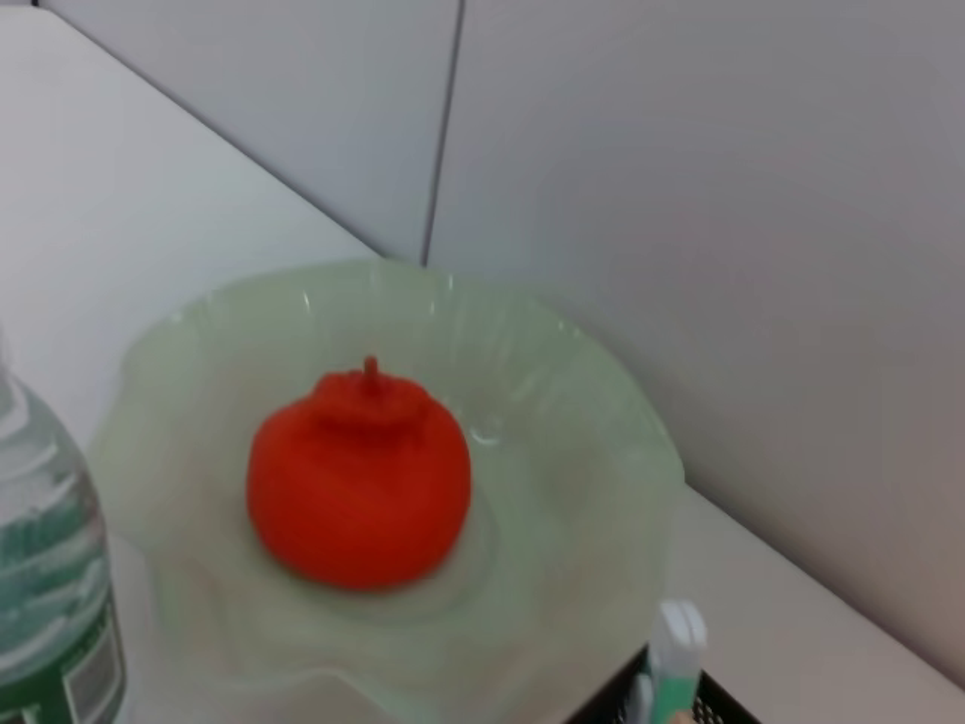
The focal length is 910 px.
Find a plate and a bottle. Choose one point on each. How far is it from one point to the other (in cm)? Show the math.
Plate: pixel (603, 451), depth ≈ 38.0 cm
Bottle: pixel (45, 602), depth ≈ 21.9 cm
Offset in the image plane ≈ 15.4 cm
Depth offset = 38.0 - 21.9 = 16.1 cm
Total distance = √(offset in the image plane² + depth offset²) = √(15.4² + 16.1²) = 22.3 cm
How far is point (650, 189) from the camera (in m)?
0.386
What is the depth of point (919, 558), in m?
0.373
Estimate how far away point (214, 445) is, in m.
0.371
